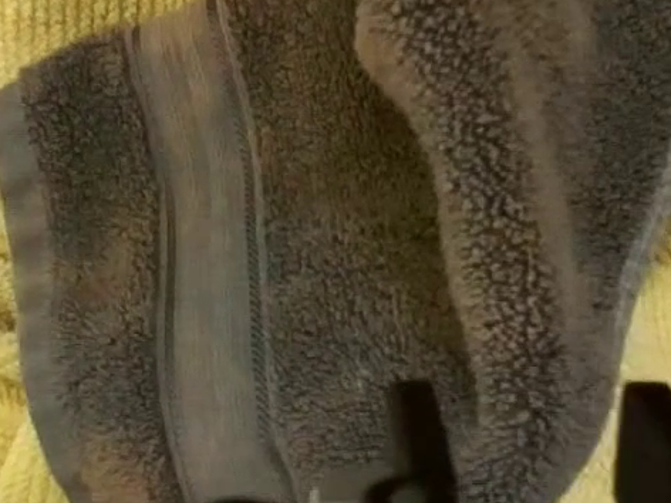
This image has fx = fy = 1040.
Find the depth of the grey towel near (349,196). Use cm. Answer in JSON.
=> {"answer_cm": 33.2}
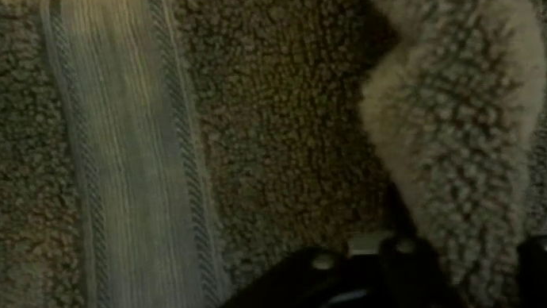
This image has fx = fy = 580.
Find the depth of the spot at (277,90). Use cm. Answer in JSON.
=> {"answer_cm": 17.8}
